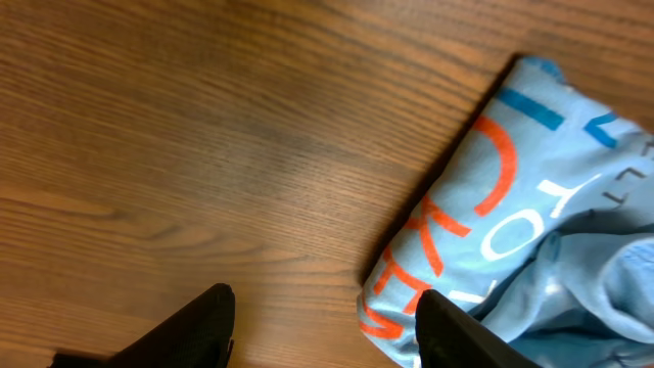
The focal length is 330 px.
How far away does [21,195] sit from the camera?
21.6cm

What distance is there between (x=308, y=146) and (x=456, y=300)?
0.134 m

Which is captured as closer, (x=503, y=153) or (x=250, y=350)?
(x=503, y=153)

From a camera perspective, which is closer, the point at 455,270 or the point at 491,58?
the point at 491,58

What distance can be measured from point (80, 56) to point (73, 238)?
0.138 m

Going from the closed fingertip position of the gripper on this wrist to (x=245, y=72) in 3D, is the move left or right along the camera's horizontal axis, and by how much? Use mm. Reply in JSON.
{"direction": "left", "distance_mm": 41}

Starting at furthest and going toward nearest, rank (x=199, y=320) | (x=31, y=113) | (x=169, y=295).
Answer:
(x=169, y=295), (x=31, y=113), (x=199, y=320)

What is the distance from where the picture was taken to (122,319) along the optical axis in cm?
29.1

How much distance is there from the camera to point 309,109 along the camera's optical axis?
183 mm

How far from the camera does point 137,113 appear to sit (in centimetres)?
18.4

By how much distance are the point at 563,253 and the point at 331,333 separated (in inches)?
7.79

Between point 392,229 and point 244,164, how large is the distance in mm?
109

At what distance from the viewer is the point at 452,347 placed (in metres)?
0.072

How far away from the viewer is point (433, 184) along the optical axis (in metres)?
0.195

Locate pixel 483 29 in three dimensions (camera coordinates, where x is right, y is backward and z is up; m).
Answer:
(0.075, -0.159, 0.075)

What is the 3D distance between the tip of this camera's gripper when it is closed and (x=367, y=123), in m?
0.116

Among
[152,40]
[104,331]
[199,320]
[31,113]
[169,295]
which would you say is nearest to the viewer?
[199,320]

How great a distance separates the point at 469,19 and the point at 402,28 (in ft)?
0.105

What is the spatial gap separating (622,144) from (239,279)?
257 millimetres

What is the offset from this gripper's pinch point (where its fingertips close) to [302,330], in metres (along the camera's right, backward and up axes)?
(-0.021, -0.202, -0.098)

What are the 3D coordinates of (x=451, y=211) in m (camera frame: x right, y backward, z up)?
(0.068, -0.182, -0.015)

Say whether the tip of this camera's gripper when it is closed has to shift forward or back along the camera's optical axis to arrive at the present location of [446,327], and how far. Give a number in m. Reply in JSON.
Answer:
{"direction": "back", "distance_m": 0.021}

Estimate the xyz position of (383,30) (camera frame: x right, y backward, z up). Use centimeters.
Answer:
(2.7, -16.0, 7.5)

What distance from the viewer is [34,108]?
0.600ft

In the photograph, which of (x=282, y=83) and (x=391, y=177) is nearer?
(x=282, y=83)

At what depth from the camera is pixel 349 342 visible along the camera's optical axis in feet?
1.010

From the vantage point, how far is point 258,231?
0.232 metres
